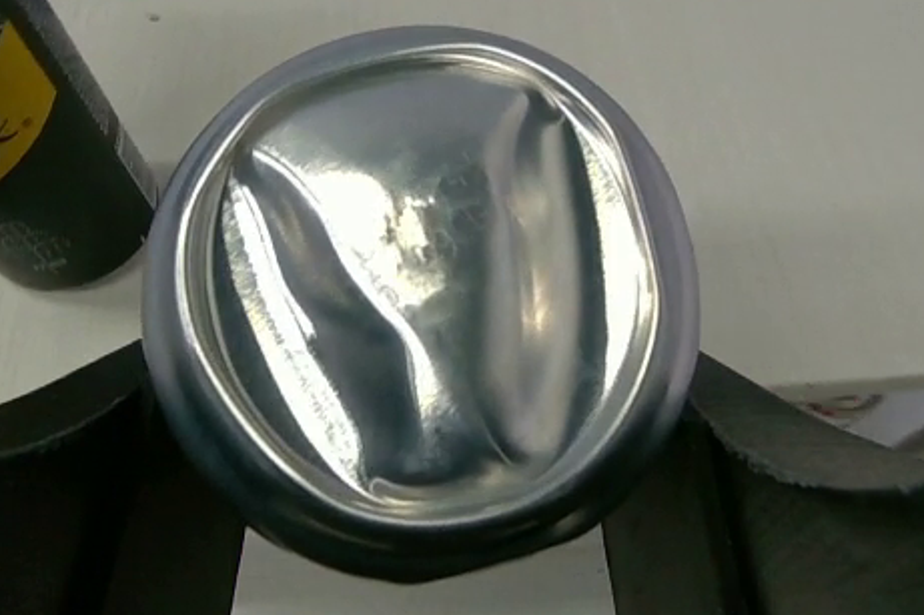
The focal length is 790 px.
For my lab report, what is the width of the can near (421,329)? 2.7 in.
